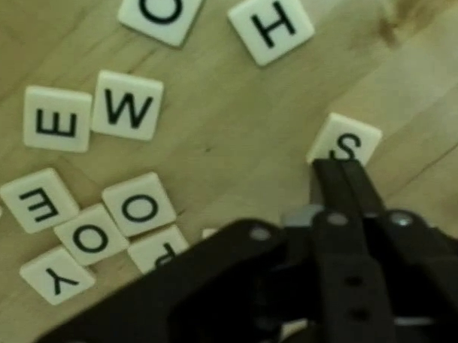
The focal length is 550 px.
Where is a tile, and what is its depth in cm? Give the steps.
Position in the image: (268, 16)
Opposite edges: (242, 41), (302, 4)
Apparent size = √((302 − 242)² + (41 − 4)²) = 70 px
Actual size ≈ 1.9 cm
Depth = focal length × actual size / apparent size = 550 × 1.9 / 70 = 14.9 cm
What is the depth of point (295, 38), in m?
0.155
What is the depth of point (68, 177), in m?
0.174
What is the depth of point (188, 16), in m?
0.149
